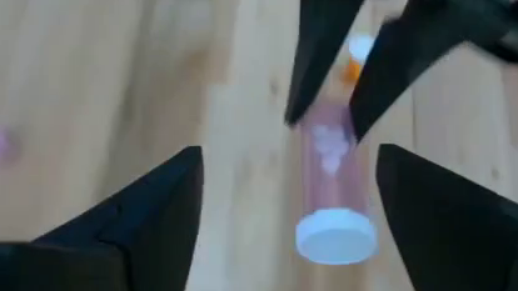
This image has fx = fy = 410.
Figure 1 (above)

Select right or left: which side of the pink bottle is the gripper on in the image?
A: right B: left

B

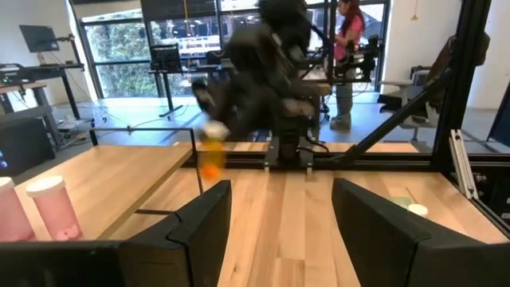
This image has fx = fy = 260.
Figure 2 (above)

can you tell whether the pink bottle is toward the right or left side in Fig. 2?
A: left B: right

A

